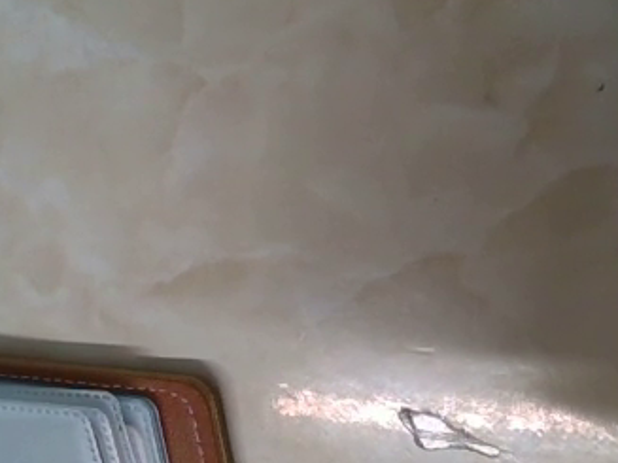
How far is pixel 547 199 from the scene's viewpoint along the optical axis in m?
0.102

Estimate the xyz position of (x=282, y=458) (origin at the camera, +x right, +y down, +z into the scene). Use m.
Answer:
(-0.005, 0.042, 0.135)

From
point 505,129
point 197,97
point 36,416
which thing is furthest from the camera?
point 36,416

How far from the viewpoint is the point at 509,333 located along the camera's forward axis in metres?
0.109

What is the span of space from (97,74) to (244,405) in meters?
0.062

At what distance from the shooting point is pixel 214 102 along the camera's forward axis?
0.121 metres

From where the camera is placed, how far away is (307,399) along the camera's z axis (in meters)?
0.129

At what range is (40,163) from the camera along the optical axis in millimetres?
141

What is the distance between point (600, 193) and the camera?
0.098 meters

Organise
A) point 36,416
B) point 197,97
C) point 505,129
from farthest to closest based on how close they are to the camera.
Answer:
point 36,416 > point 197,97 > point 505,129

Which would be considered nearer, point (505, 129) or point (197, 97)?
point (505, 129)

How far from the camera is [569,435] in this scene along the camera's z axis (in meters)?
0.109

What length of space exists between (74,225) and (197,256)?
0.087ft

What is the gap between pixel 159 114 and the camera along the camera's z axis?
0.415ft

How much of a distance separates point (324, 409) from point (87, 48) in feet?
0.237

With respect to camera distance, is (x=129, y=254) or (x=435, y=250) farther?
(x=129, y=254)

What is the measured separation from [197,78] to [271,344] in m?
0.045

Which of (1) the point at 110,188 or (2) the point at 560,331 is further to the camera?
(1) the point at 110,188

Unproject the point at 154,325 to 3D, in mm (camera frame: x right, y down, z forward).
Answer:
(-29, 18, 140)

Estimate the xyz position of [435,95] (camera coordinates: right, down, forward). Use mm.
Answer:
(18, -19, 105)

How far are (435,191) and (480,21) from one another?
24 mm

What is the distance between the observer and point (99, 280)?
143 millimetres

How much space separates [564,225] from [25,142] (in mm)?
96
